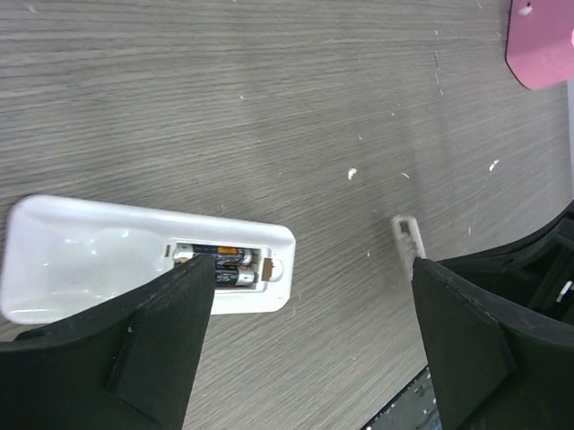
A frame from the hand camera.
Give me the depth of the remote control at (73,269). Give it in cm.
Roughly 16 cm.
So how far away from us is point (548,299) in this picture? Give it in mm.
Roughly 204 mm.
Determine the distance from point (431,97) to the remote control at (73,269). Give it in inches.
Roughly 12 in.
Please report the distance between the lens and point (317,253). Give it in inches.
Roughly 10 in.
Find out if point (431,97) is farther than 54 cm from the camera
No.
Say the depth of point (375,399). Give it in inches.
Roughly 12 in.
